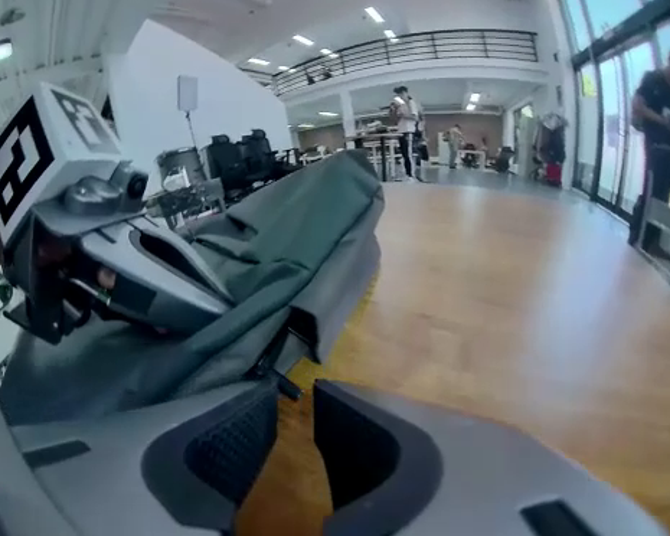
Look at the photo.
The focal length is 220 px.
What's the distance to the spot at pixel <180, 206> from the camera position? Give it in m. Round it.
1.19 metres
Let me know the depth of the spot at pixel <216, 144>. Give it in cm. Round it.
265 centimetres
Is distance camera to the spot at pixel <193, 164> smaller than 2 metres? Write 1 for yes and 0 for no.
0
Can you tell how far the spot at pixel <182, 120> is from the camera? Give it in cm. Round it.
227 centimetres
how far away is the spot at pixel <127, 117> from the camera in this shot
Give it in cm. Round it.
150 centimetres
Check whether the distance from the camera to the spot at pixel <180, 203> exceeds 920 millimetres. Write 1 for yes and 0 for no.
1
